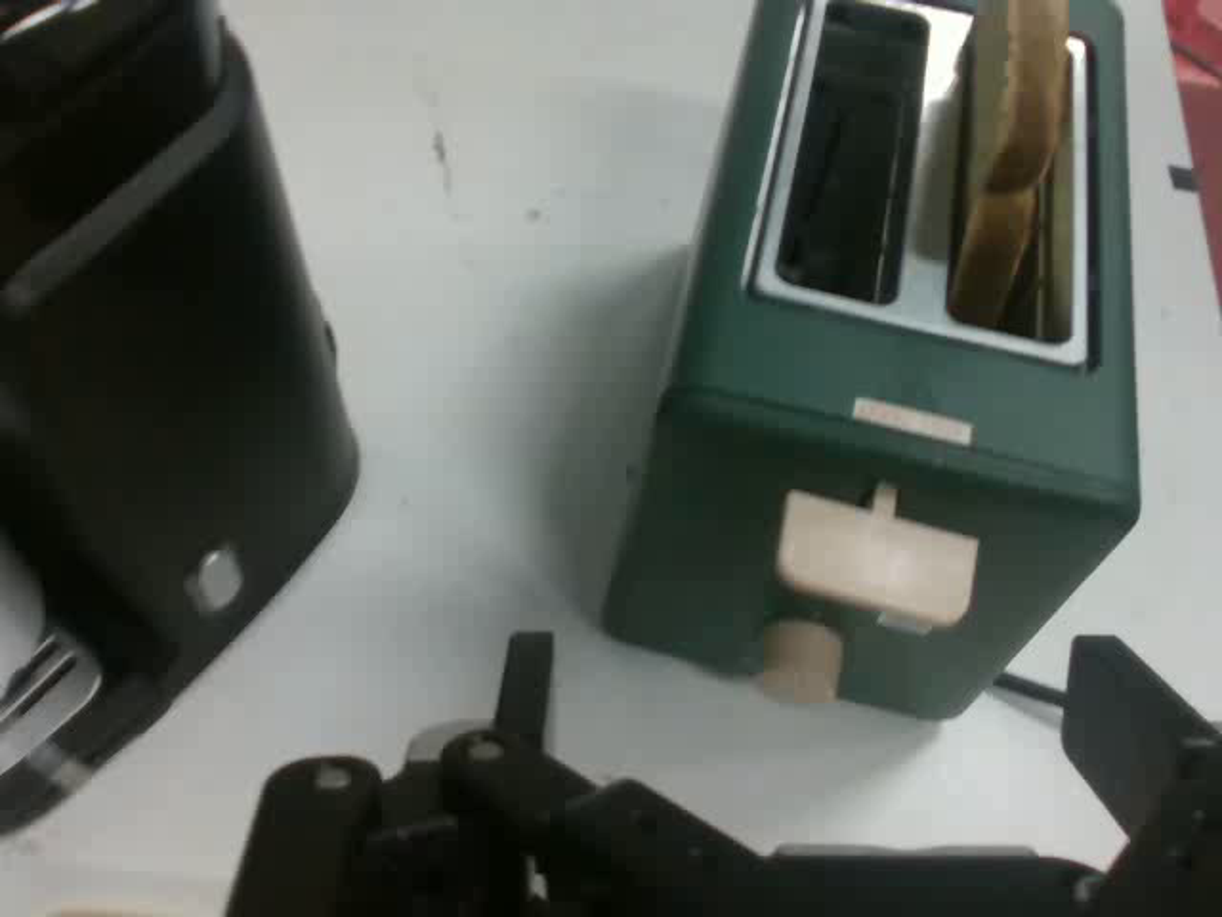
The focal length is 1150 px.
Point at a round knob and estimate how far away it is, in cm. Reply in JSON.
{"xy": [802, 660], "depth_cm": 36.8}
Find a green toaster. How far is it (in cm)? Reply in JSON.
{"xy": [900, 442], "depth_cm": 29.7}
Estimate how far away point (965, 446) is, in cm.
29.8
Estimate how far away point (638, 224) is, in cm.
56.2
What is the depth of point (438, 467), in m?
0.473
